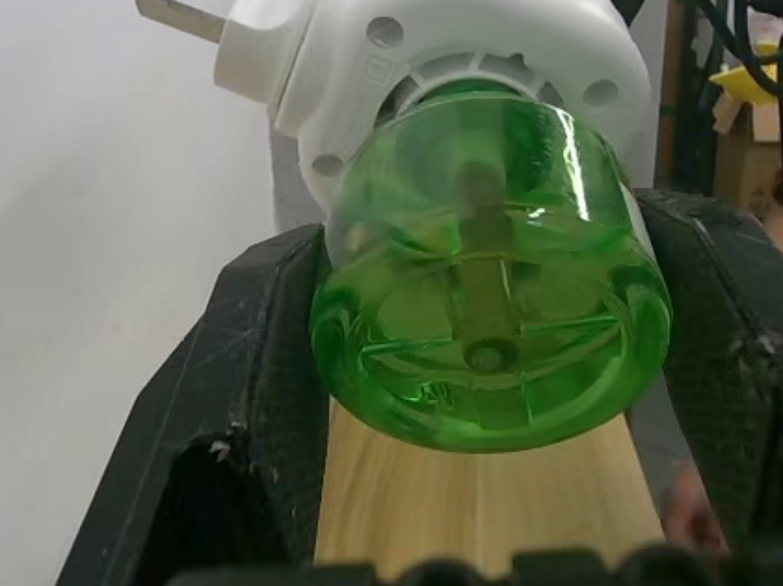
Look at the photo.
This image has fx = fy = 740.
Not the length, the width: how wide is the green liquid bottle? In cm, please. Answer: 3.9 centimetres
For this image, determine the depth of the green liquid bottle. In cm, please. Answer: 8.4 centimetres
